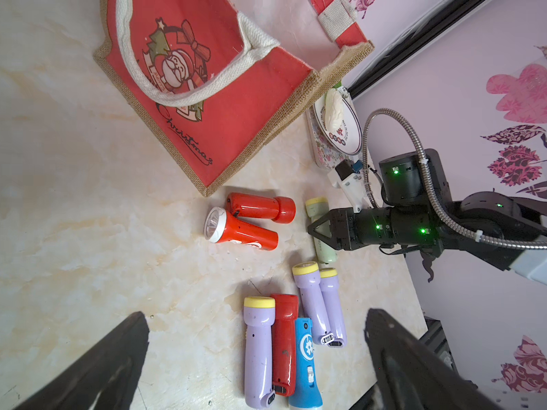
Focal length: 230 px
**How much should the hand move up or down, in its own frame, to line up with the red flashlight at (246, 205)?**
8.8 centimeters down

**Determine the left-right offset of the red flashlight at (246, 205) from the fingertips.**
1.4 centimeters left

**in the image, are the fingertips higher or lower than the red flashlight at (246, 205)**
lower

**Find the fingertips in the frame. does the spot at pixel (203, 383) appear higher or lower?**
lower

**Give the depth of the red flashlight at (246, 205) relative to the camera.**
36.4 centimeters

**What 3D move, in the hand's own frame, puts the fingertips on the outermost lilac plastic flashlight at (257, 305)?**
0.3 centimeters right; 18.2 centimeters down; 15.8 centimeters forward

